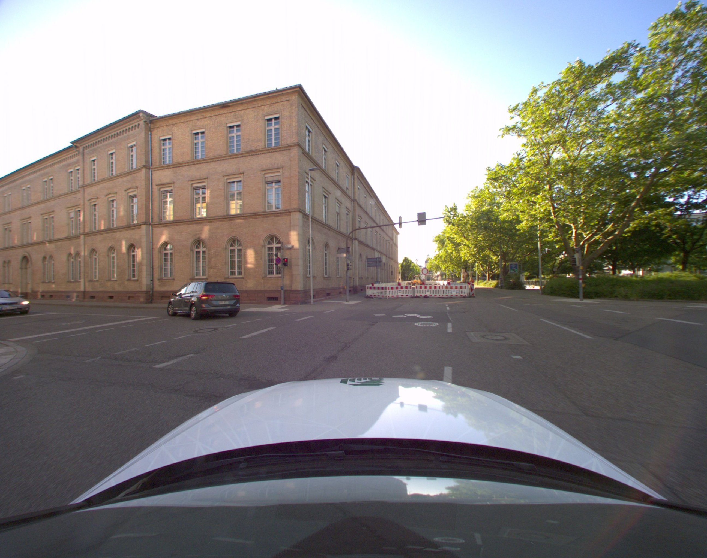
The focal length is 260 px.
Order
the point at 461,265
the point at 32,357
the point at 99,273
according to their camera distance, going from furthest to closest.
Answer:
1. the point at 461,265
2. the point at 99,273
3. the point at 32,357

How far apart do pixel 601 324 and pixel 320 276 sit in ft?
52.0

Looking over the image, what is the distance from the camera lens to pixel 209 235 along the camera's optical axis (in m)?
18.5

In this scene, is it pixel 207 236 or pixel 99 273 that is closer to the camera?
pixel 207 236

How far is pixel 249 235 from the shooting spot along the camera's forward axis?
1763cm

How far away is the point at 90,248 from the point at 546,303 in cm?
3553

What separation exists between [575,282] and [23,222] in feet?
180

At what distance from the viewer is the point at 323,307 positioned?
50.5ft

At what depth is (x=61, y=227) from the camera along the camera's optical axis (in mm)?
25699

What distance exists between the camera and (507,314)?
35.1 ft

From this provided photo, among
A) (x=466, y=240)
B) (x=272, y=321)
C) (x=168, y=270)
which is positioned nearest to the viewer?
(x=272, y=321)

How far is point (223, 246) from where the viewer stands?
18191 millimetres

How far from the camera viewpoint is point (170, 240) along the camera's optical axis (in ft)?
63.7

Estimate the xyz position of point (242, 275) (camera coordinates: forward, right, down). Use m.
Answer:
(18.11, -7.93, -0.15)

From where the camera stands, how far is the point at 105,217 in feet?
71.9

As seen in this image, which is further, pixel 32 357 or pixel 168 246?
pixel 168 246

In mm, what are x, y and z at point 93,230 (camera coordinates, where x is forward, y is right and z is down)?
(23112, -23123, -4017)

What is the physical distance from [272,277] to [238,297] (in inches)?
258

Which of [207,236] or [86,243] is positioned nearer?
[207,236]

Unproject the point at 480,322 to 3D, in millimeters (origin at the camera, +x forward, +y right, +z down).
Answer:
(8722, 4015, 1476)

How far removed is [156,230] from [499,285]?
4176 centimetres

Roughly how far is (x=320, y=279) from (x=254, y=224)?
599cm

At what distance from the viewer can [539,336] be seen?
658 centimetres
